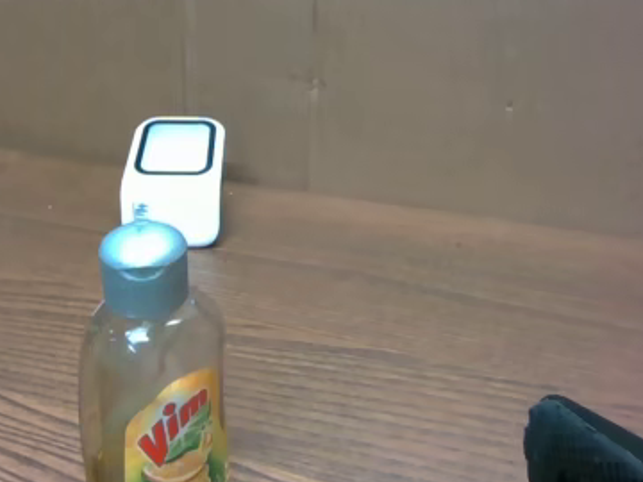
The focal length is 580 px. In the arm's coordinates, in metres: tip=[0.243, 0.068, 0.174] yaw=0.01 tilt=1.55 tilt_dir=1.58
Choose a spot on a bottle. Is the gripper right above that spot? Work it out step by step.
Bottle: pixel (154, 427)
Spot straight below the gripper: below the picture
Offset right in the picture ≈ -0.036 m
Offset up in the picture ≈ 0.091 m
Picture right, in the arm's axes = (cos(yaw), sin(yaw)) = (cos(0.01), sin(0.01)) = (1.000, 0.010)
Picture up, in the arm's axes = (-sin(yaw), cos(yaw)) = (-0.010, 1.000)
Move = offset right × picture right + offset up × picture up = -0.036 × (1.000, 0.010) + 0.091 × (-0.010, 1.000) = (-0.037, 0.091) m
Target = tip + move = (0.243, 0.068) + (-0.037, 0.091) = (0.206, 0.159) m
Length of the move = √((-0.037)² + 0.091²) = 0.098 m
Lined up (within 0.02 m)? 0.098 ≥ 0.02, so no
